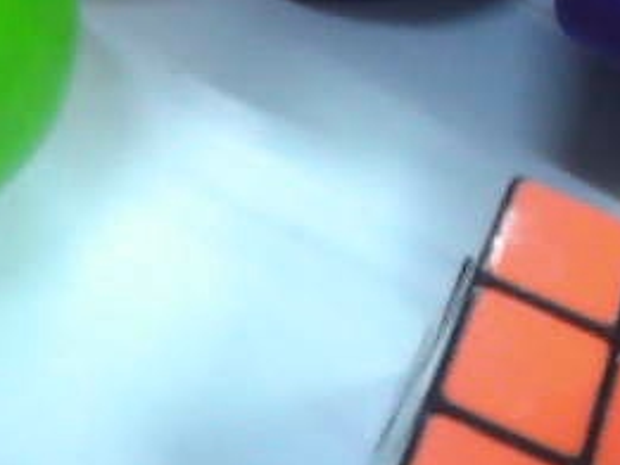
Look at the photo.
What's the distance to the surface at [364, 81] from the camera position?
roughly 225 mm
For the log: distance between the surface at [364, 81] and the surface at [288, 380]?
roughly 72 mm
How far does the surface at [110, 193] lie from the point of view of this shot?
roughly 200 mm
100 mm — is the surface at [288, 380] closer than that to the camera?
no
